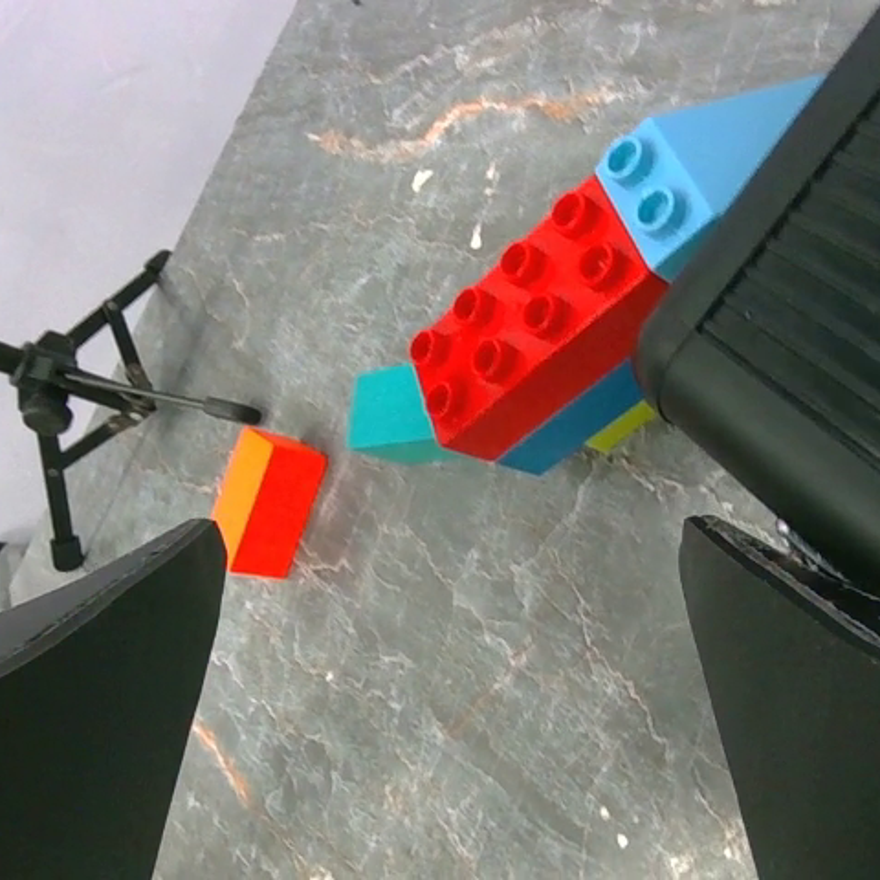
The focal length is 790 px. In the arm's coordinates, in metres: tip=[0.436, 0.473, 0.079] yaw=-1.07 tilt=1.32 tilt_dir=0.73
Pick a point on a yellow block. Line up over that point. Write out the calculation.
Yellow block: at (627, 429)
Where the gripper would land: (638, 580)
Offset right in the image ~ 0.003 m
Offset up in the image ~ 0.038 m
Image right, in the arm's axes = (cos(yaw), sin(yaw)) = (cos(-1.07), sin(-1.07)) = (0.480, -0.877)
Image up, in the arm's axes = (-sin(yaw), cos(yaw)) = (0.877, 0.480)
Move = offset right * image right + offset up * image up = 0.003 * (0.480, -0.877) + 0.038 * (0.877, 0.480) = (0.035, 0.016) m
Target = tip + move = (0.436, 0.473) + (0.035, 0.016) = (0.471, 0.489) m
Distance to move = sqrt(0.035**2 + 0.016**2) = 0.038 m
Already lined up (within 0.02 m)? 0.038 >= 0.02, so no
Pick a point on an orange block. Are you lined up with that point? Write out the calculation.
Orange block: at (277, 468)
Where the gripper would land: (638, 580)
Offset right in the image ~ -0.134 m
Offset up in the image ~ 0.056 m
Image right, in the arm's axes = (cos(yaw), sin(yaw)) = (cos(-1.07), sin(-1.07)) = (0.480, -0.877)
Image up, in the arm's axes = (-sin(yaw), cos(yaw)) = (0.877, 0.480)
Move = offset right * image right + offset up * image up = -0.134 * (0.480, -0.877) + 0.056 * (0.877, 0.480) = (-0.015, 0.144) m
Target = tip + move = (0.436, 0.473) + (-0.015, 0.144) = (0.421, 0.617) m
Distance to move = sqrt((-0.015)**2 + 0.144**2) = 0.145 m
Lined up (within 0.02 m)? 0.145 >= 0.02, so no
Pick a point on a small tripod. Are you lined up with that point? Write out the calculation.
Small tripod: at (50, 380)
Where the gripper would land: (638, 580)
Offset right in the image ~ -0.269 m
Offset up in the image ~ 0.120 m
Image right, in the arm's axes = (cos(yaw), sin(yaw)) = (cos(-1.07), sin(-1.07)) = (0.480, -0.877)
Image up, in the arm's axes = (-sin(yaw), cos(yaw)) = (0.877, 0.480)
Move = offset right * image right + offset up * image up = -0.269 * (0.480, -0.877) + 0.120 * (0.877, 0.480) = (-0.024, 0.294) m
Target = tip + move = (0.436, 0.473) + (-0.024, 0.294) = (0.412, 0.767) m
Distance to move = sqrt((-0.024)**2 + 0.294**2) = 0.295 m
Lined up (within 0.02 m)? 0.295 >= 0.02, so no
